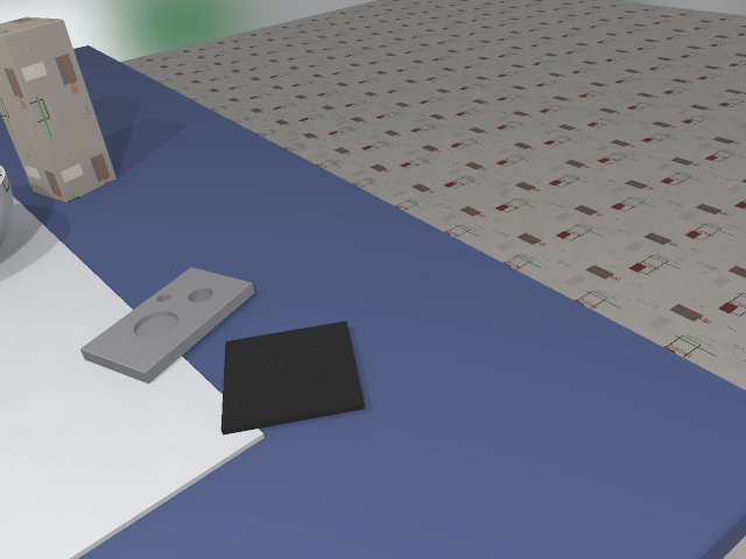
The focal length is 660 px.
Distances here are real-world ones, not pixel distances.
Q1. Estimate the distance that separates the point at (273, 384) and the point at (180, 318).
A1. Approx. 92 millimeters

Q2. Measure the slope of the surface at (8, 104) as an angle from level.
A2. Approx. 90°

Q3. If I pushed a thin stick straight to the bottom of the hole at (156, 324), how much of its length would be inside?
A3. Approx. 3 millimeters

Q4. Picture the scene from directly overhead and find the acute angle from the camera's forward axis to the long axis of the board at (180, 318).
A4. Approx. 33°

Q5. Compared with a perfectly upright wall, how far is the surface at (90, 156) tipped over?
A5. Approx. 0°

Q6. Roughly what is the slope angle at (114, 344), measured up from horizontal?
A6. Approx. 0°

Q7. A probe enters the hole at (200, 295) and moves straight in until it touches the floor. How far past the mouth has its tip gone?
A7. Approx. 5 millimeters

